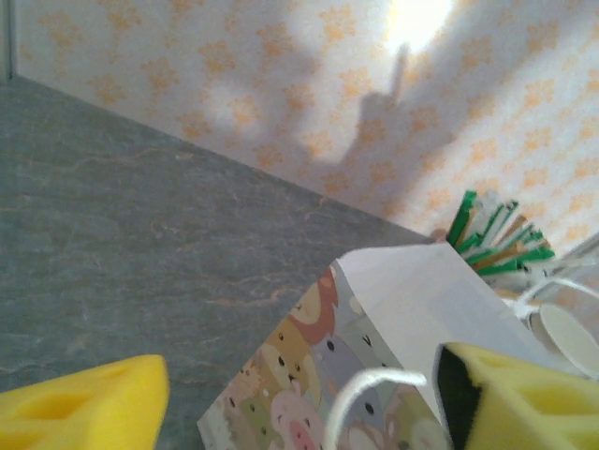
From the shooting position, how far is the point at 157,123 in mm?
634

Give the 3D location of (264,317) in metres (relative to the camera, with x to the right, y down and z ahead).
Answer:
(-0.040, 0.119, 0.480)

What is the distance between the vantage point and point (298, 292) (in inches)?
21.10

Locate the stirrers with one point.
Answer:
(491, 234)

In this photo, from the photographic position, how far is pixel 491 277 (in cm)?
46.4

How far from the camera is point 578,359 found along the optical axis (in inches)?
15.26

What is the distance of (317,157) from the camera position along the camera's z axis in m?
0.689

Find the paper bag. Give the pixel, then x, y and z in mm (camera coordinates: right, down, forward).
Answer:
(402,309), at (57, 44, 194)

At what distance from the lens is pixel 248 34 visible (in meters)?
0.543

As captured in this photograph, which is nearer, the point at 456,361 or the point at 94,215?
the point at 456,361

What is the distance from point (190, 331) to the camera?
420 mm

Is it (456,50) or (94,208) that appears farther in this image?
(456,50)

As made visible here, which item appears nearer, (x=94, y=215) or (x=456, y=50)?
(x=94, y=215)

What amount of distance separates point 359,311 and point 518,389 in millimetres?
113

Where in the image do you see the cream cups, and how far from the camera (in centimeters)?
(566,337), 40.7 centimeters

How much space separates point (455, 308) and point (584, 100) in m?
0.625

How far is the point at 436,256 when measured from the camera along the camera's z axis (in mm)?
249

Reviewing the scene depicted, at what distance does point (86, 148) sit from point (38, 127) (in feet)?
0.222

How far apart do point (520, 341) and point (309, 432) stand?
0.143 m

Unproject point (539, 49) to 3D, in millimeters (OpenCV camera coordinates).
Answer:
(379, -274, 565)
